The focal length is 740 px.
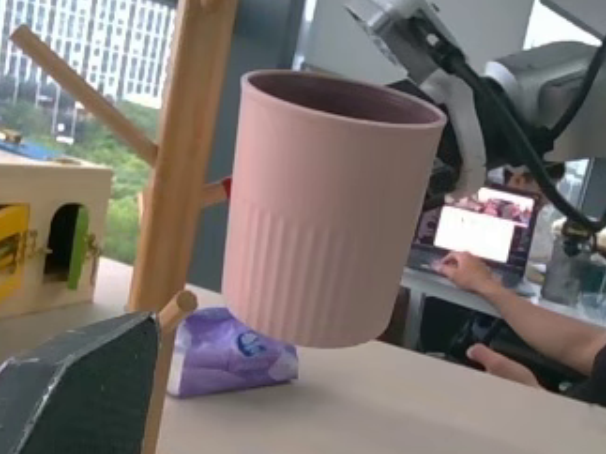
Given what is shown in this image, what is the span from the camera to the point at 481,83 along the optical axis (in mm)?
363

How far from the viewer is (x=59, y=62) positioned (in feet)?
0.97

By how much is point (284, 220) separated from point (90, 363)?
24.0 cm

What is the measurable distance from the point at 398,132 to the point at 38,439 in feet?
0.83

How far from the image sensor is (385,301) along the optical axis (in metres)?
0.34

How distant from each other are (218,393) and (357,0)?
322mm

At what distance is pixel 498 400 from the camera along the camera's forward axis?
26.98 inches

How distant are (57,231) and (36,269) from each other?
0.04 meters

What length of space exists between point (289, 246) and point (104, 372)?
0.24 meters

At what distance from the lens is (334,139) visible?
0.987ft

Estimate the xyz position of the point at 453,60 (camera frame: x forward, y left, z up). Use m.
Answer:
(0.359, -0.072, 0.079)

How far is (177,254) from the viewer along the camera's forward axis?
0.32 m

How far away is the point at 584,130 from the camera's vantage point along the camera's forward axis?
386mm

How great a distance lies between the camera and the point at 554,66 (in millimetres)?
389

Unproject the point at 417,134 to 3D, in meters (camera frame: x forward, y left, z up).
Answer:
(0.309, -0.048, 0.038)

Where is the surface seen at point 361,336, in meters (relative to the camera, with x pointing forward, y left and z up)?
(0.342, -0.027, -0.051)

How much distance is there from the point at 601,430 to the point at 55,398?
2.227ft

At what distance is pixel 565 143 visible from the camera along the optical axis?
389 millimetres
